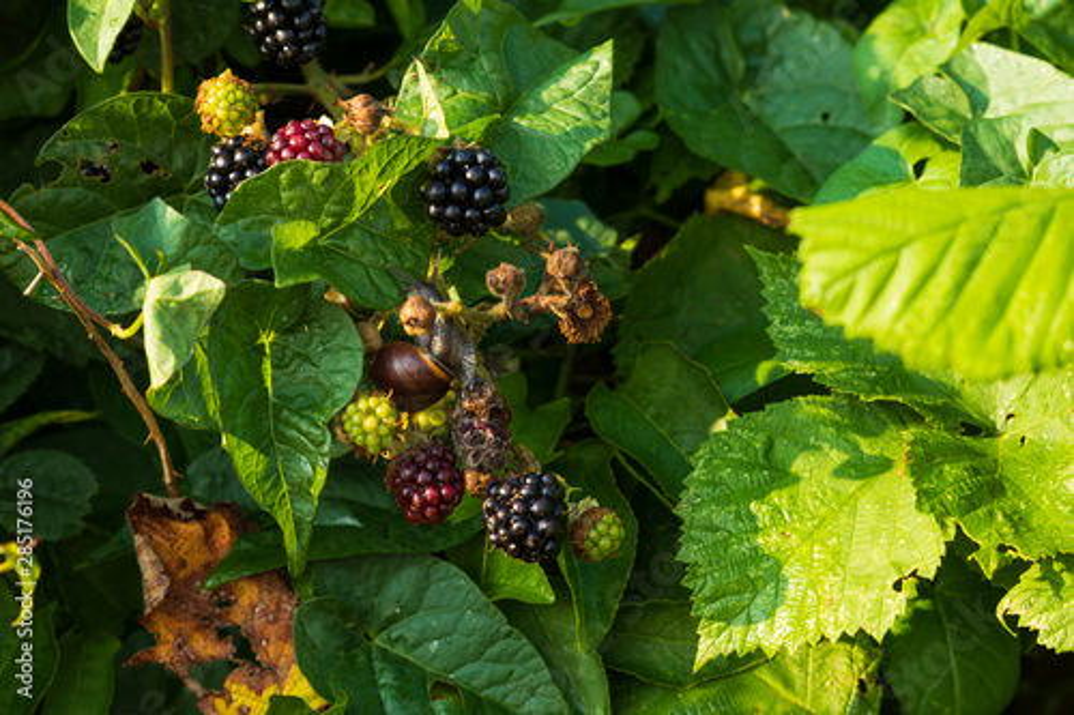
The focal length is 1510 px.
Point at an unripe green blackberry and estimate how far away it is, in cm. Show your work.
Pixel: (226, 104)
Opposite edges: (226, 69), (228, 136)
Size in pixels = √((228 - 226)² + (136 - 69)²) = 67 px
Real size ≈ 1.5 cm
Depth = focal length × real size / size in pixels = 1510 × 1.5 / 67 = 33.8 cm
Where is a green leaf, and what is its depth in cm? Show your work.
Pixel: (282, 396)
Opposite edges: (271, 286), (293, 572)
Size in pixels = √((293 - 271)² + (572 - 286)²) = 287 px
Real size ≈ 6.3 cm
Depth = focal length × real size / size in pixels = 1510 × 6.3 / 287 = 33.1 cm
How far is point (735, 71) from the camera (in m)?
0.45
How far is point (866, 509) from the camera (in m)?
0.35
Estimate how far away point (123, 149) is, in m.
0.36
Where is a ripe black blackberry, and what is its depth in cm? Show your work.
Pixel: (467, 192)
Opposite edges: (465, 232), (469, 149)
Size in pixels = √((469 - 465)² + (232 - 149)²) = 83 px
Real size ≈ 1.9 cm
Depth = focal length × real size / size in pixels = 1510 × 1.9 / 83 = 34.6 cm
